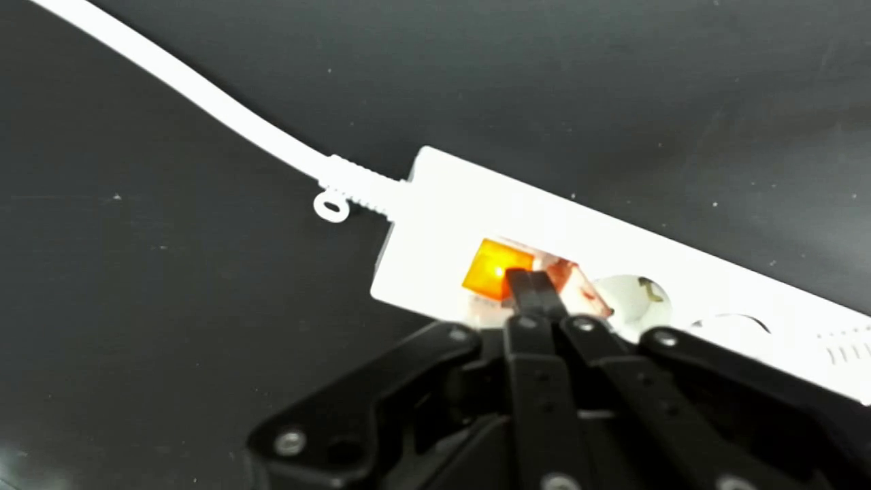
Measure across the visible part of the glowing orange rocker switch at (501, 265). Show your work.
True size ≈ 1.9 cm
Opposite edges: (486, 298), (510, 247)
Size in pixels = √((510 − 486)² + (298 − 247)²) = 56 px
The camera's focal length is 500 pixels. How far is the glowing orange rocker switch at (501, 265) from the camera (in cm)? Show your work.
Depth = focal length × true size ÷ size in pixels = 500 × 1.9 ÷ 56 = 17.0 cm
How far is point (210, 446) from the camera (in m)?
0.27
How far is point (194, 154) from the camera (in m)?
0.19
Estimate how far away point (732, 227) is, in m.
0.20
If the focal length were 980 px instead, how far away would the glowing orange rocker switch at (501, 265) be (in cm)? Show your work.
Depth = focal length × true size ÷ size in pixels = 980 × 1.9 ÷ 56 = 33.2 cm
